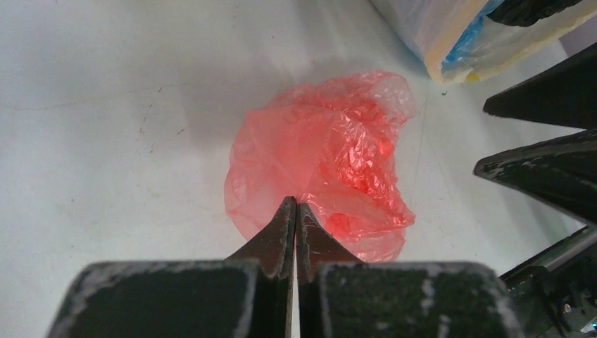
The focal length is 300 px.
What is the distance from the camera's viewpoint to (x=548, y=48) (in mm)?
565

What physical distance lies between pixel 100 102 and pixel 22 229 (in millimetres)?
120

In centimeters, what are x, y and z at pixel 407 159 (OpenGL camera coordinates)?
(13.5, 1.3, -37.7)

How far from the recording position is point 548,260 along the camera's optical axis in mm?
405

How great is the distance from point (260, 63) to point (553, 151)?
27.9 centimetres

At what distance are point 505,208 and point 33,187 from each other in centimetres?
52.5

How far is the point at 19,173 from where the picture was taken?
0.238 meters

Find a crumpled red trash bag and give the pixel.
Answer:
(331, 168)

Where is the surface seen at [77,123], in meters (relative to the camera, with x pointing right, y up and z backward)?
(-0.195, 0.041, -0.262)

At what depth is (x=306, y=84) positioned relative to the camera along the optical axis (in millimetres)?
355

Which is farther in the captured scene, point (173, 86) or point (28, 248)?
point (173, 86)

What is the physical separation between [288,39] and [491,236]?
360 millimetres

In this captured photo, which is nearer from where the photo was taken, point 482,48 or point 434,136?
point 434,136

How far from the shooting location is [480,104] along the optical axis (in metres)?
0.454

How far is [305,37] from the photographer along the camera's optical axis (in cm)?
37.5

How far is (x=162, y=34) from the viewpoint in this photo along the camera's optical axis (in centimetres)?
31.2

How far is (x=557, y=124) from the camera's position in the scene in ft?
0.733

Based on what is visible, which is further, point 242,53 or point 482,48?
point 482,48
